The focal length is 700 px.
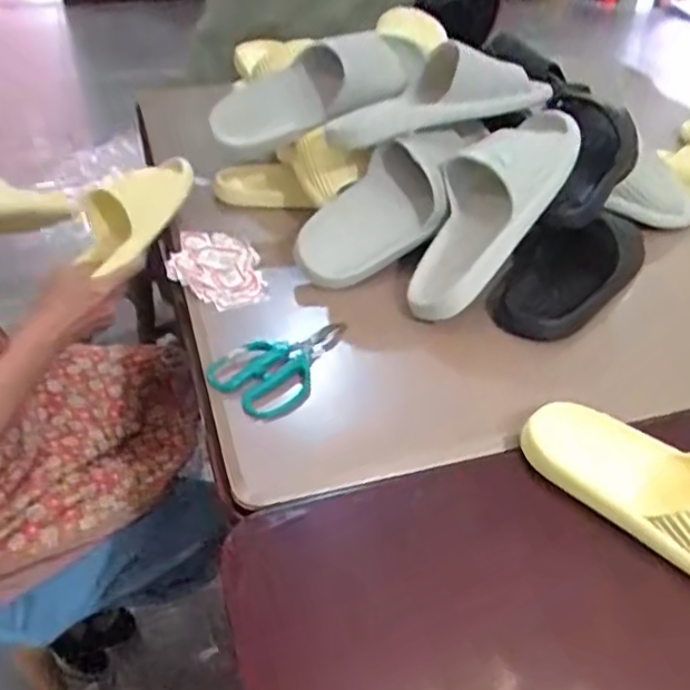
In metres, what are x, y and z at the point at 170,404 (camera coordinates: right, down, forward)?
(-0.262, 0.089, 1.047)

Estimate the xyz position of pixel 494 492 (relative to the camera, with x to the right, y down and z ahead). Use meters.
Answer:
(0.125, 0.123, 0.583)

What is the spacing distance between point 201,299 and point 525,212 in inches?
13.76

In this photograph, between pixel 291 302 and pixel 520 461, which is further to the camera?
pixel 291 302

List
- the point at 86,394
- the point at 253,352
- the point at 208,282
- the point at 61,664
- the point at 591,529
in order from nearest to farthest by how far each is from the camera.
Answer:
the point at 591,529, the point at 253,352, the point at 208,282, the point at 86,394, the point at 61,664

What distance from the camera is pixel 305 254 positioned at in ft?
2.552

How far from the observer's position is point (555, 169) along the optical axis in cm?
70.7

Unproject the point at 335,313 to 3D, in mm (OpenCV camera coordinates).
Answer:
(-10, -34, 750)

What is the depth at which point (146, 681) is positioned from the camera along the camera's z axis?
1189 millimetres

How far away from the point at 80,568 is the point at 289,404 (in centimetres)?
38.7

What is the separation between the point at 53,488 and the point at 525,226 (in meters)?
0.623

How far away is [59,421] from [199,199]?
1.144ft

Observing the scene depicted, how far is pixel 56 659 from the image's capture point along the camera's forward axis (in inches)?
45.02

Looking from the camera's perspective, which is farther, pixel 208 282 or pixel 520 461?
pixel 208 282

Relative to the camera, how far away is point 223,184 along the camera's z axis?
0.965 m

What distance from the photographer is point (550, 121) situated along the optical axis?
2.425 ft

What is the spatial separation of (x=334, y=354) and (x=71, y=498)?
0.389 meters

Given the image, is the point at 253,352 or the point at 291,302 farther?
the point at 291,302

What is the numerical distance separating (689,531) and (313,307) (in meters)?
0.418

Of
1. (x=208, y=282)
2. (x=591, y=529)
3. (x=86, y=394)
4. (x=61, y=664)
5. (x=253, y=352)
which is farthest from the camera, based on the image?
(x=61, y=664)

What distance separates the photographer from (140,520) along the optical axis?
0.859m

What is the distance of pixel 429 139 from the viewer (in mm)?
761

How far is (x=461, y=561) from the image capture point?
595mm
